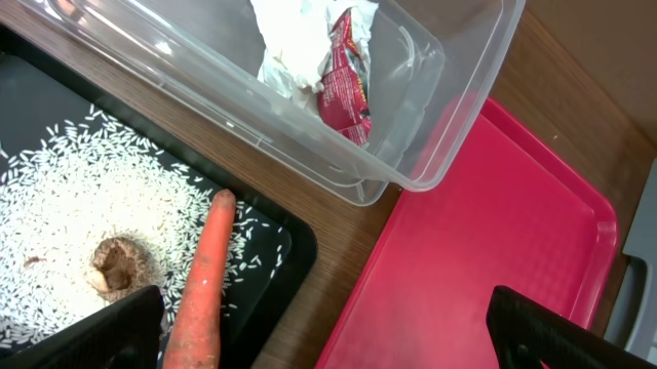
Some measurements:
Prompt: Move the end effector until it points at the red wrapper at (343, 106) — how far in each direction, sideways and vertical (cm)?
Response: 1.1 right and 1.6 up

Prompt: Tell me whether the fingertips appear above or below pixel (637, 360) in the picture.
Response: above

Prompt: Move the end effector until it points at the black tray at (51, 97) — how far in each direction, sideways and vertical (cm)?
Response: 19.2 left and 2.6 up

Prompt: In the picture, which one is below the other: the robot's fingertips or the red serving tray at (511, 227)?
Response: the robot's fingertips

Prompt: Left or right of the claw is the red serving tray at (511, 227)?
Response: right

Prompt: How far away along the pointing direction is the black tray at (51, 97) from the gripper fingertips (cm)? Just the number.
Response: 16.1

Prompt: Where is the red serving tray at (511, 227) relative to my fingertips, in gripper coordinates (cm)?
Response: 20.4 right, 13.2 down and 24.2 forward

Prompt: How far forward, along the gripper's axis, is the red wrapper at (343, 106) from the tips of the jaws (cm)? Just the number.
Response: 18.0

